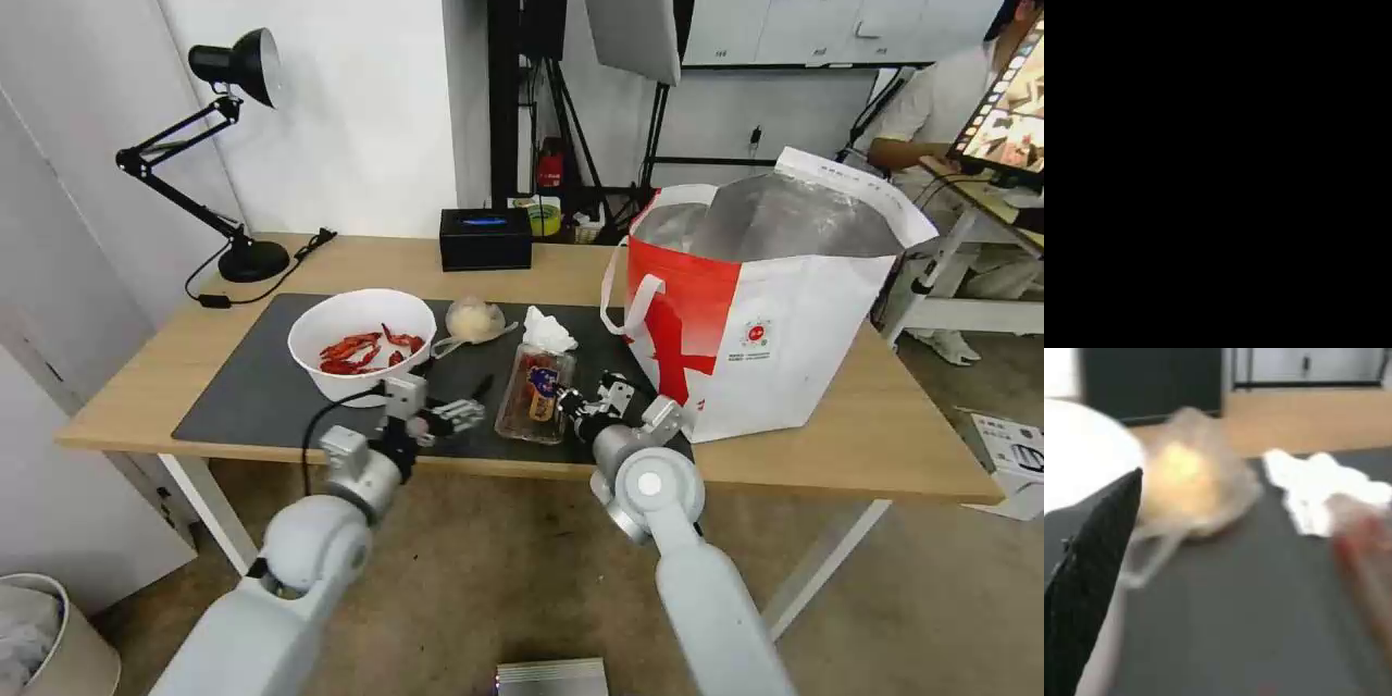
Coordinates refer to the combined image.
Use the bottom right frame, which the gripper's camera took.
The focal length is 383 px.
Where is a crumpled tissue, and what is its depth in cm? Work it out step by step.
Pixel: (1321, 487)
Endpoints: (1325, 537), (1332, 455)
Apparent size = sqrt((1332 - 1325)**2 + (537 - 455)**2) = 82 px
True size ~ 8.6 cm
Depth = focal length * true size / apparent size = 383 * 8.6 / 82 = 40.2 cm
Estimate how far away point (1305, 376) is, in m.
3.257
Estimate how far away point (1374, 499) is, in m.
0.364
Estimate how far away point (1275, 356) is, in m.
3.138
